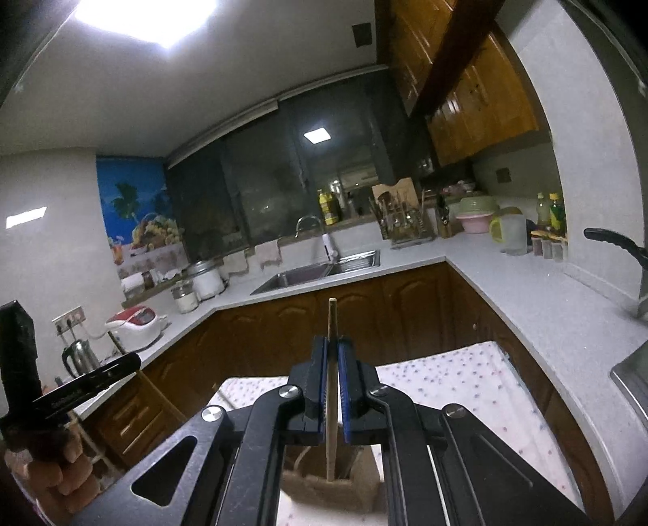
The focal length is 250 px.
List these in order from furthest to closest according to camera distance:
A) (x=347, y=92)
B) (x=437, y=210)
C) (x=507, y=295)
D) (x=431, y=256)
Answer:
(x=347, y=92), (x=437, y=210), (x=431, y=256), (x=507, y=295)

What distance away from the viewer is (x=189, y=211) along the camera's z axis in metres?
2.149

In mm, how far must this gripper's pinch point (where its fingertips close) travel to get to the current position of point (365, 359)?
1385

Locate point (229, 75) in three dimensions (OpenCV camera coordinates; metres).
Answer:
(-0.688, -1.385, 1.175)

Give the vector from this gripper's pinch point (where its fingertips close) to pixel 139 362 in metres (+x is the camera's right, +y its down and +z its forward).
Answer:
(-0.183, 0.045, 0.047)

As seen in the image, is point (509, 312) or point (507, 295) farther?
point (507, 295)

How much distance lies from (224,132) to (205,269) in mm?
1247

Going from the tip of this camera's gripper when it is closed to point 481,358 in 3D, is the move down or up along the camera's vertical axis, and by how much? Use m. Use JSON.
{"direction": "down", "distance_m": 0.149}

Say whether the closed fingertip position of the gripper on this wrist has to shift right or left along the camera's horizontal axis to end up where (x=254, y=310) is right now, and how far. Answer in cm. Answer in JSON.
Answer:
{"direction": "left", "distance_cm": 45.3}

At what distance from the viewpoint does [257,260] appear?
196.0cm

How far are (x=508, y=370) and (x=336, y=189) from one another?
5.634 ft

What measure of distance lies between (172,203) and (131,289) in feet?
3.654

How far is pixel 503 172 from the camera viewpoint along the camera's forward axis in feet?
3.740

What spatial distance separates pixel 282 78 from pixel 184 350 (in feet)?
6.568

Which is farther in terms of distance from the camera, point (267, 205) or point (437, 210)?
point (267, 205)

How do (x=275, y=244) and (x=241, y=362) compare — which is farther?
(x=275, y=244)

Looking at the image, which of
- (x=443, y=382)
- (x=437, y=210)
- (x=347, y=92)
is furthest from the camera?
(x=347, y=92)

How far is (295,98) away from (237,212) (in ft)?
3.710

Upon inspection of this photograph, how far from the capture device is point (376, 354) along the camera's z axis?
1399 mm

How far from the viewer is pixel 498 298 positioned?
596mm

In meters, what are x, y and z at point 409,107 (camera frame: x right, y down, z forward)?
(0.546, -1.166, 1.350)

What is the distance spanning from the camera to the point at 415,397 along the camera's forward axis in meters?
0.449

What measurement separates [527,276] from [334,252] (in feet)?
4.079

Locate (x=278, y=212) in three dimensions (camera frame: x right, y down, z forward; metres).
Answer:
(-0.430, -0.541, 2.002)

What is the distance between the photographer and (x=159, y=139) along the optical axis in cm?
157.8

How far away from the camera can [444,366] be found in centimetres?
50.9

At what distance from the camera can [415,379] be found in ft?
1.654
